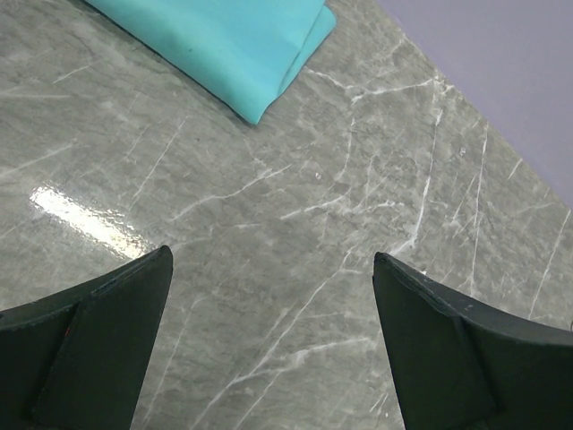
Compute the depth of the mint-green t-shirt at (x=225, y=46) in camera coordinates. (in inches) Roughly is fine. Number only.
12

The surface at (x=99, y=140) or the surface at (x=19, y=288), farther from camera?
surface at (x=99, y=140)

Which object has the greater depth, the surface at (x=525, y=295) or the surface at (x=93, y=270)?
surface at (x=525, y=295)

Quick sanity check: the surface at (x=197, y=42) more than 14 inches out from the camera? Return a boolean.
false

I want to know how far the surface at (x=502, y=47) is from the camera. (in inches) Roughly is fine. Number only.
18

